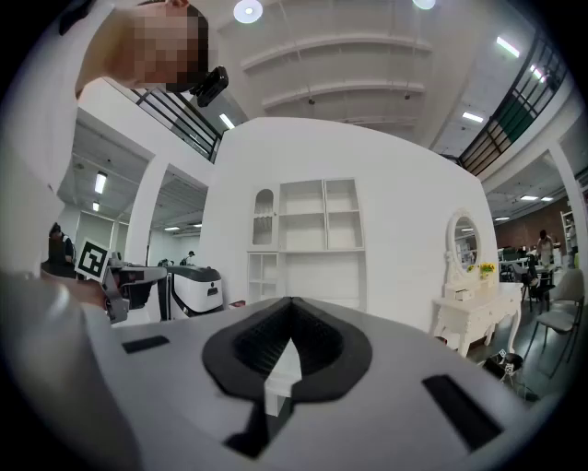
Report the point-to-point distance between the tall shelves at (308, 234) and the spot at (293, 187). Measure in m. No need to be exact. Just the number. Not visible? Then just say "N/A". Answer: 0.5
Estimate depth: the spot at (413, 291). Measure in m. No need to be exact. Just the number. Answer: 1.0
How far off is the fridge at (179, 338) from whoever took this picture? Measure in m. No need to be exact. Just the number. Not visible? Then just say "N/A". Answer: N/A
